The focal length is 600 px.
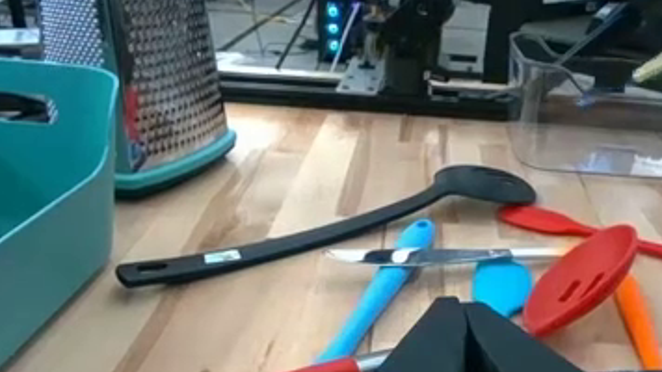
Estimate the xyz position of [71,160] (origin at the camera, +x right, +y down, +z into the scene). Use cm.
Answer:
(-17.2, -1.6, 43.0)

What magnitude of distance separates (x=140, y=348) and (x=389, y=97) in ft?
1.55

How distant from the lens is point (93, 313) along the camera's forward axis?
0.37 meters

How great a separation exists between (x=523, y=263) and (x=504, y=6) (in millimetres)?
913

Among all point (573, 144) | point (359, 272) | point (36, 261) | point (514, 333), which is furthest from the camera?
point (573, 144)

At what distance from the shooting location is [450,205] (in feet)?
1.66

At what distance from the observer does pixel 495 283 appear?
0.39 m

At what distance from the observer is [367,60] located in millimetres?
805

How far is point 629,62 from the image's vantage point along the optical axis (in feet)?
2.15

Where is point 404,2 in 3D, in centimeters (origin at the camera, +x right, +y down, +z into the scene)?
(8.4, -20.4, 67.9)

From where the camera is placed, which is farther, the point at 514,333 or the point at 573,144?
the point at 573,144

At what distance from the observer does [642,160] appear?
57.5cm

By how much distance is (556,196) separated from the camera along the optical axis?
531 mm

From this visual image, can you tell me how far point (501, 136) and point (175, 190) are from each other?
35.4cm

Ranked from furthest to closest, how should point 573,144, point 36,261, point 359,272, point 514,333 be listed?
point 573,144 > point 359,272 > point 36,261 > point 514,333

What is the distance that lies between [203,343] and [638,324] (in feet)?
0.85

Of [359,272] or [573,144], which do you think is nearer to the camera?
[359,272]

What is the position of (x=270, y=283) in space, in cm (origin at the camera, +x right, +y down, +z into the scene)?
(-3.8, 6.4, 39.9)

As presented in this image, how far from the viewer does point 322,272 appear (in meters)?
0.41

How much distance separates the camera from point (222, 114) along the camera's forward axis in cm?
58.8

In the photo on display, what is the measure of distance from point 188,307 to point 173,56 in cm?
22.5

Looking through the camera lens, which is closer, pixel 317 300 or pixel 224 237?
pixel 317 300

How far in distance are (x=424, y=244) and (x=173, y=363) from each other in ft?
0.62
